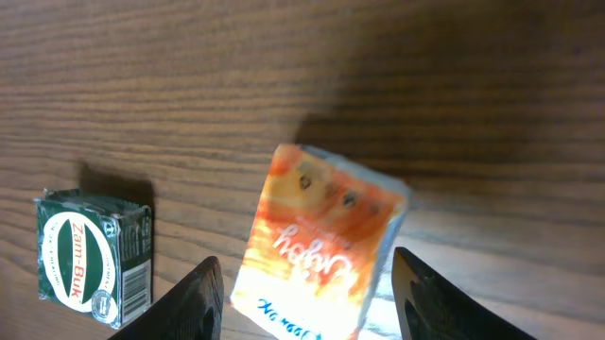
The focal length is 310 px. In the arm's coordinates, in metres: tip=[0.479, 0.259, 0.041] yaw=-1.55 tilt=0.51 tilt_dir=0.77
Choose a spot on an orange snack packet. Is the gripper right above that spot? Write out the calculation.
Orange snack packet: at (333, 206)
Going straight down, the gripper lands at: (313, 265)
Offset right in the image ≈ 0.006 m
Offset up in the image ≈ 0.021 m
Image right, in the arm's axes = (cos(yaw), sin(yaw)) = (cos(-1.55), sin(-1.55)) = (0.021, -1.000)
Image up, in the arm's axes = (-sin(yaw), cos(yaw)) = (1.000, 0.021)
Move = offset right · image right + offset up · image up = 0.006 · (0.021, -1.000) + 0.021 · (1.000, 0.021) = (0.021, -0.006) m
New position = tip + move = (0.479, 0.259) + (0.021, -0.006) = (0.500, 0.253) m
Distance to move = √(0.021² + (-0.006)²) = 0.022 m
Lined up (within 0.02 m)? 0.022 ≥ 0.02, so no
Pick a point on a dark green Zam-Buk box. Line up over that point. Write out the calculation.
Dark green Zam-Buk box: at (95, 237)
Going straight down, the gripper lands at: (313, 265)
Offset right in the image ≈ -0.123 m
Offset up in the image ≈ -0.006 m (measured in the arm's xy plane; from this camera angle, the point appears above the landing spot)
Image right, in the arm's axes = (cos(yaw), sin(yaw)) = (cos(-1.55), sin(-1.55)) = (0.021, -1.000)
Image up, in the arm's axes = (-sin(yaw), cos(yaw)) = (1.000, 0.021)
Move = offset right · image right + offset up · image up = -0.123 · (0.021, -1.000) + (-0.006) · (1.000, 0.021) = (-0.009, 0.123) m
New position = tip + move = (0.479, 0.259) + (-0.009, 0.123) = (0.470, 0.382) m
Distance to move = √((-0.009)² + 0.123²) = 0.123 m
Lined up before the move (within 0.02 m)? 0.123 ≥ 0.02, so no
